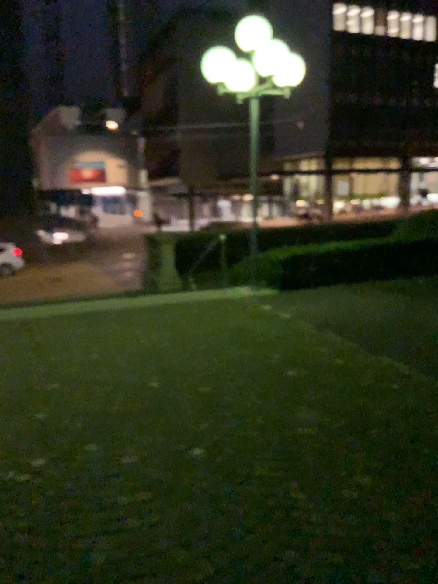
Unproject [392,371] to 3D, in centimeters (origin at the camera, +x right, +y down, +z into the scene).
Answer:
(152, 75, 433)

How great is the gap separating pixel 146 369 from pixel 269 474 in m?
2.08

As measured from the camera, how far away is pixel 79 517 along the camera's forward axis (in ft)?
8.02

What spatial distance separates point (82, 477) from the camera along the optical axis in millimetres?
2811

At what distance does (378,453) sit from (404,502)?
0.48 meters

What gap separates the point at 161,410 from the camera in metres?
3.68

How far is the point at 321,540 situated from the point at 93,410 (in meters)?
2.04

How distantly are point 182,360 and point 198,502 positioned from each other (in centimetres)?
234

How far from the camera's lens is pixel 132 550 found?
221 cm

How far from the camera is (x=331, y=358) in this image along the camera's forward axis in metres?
4.73

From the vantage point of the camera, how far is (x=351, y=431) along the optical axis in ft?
10.7

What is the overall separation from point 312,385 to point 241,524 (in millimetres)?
1853

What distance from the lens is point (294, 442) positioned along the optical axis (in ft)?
10.2

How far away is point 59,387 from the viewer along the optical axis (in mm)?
4172

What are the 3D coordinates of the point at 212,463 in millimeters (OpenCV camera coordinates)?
(-35, 1048, 2924)

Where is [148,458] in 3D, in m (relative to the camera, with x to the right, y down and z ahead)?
(-0.42, 1.05, 3.00)

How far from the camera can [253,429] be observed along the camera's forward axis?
10.9 ft
